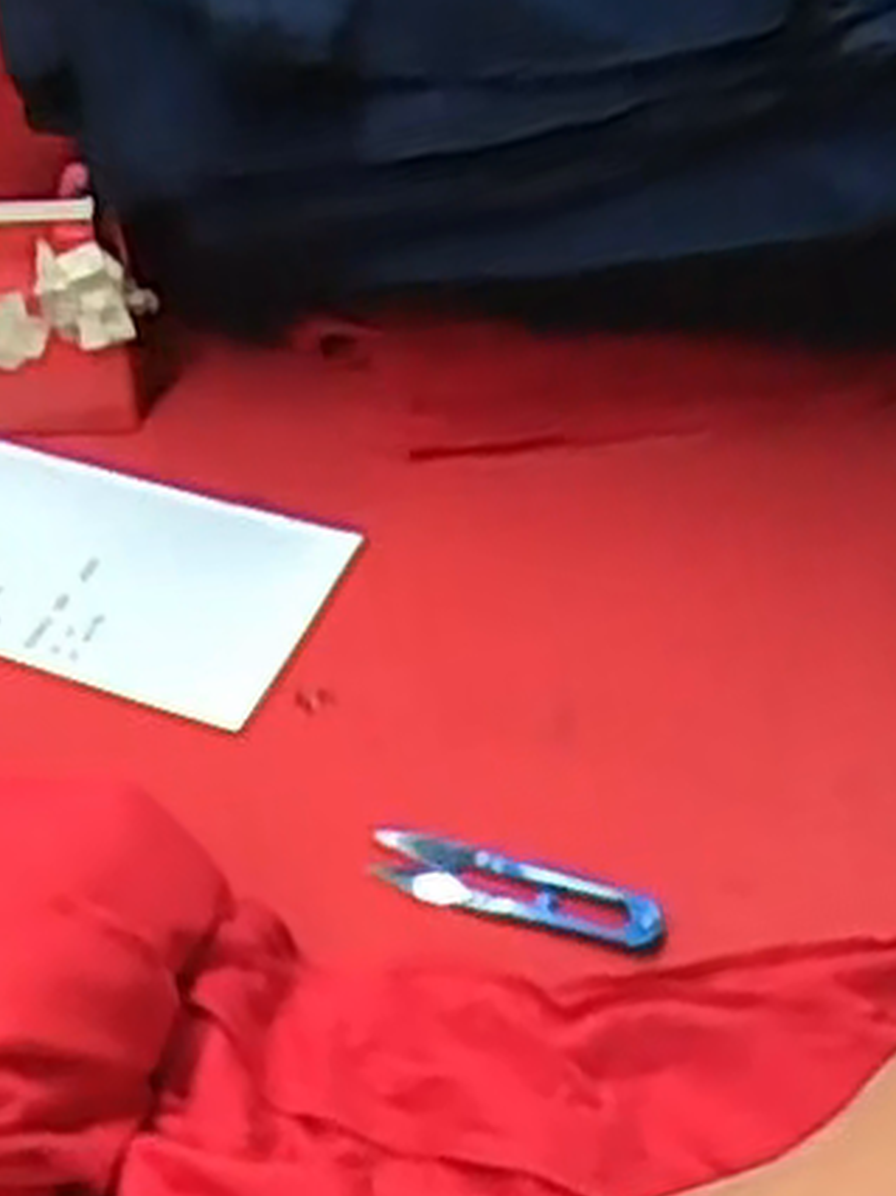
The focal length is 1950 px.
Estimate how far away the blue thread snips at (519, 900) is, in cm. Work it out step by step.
Edges: (376, 857), (667, 930)
Actual size ≈ 10.4 cm
Size in pixels = √((667 - 376)² + (930 - 857)²) = 300 px
Depth = focal length · actual size / size in pixels = 1950 · 10.4 / 300 = 67.6 cm
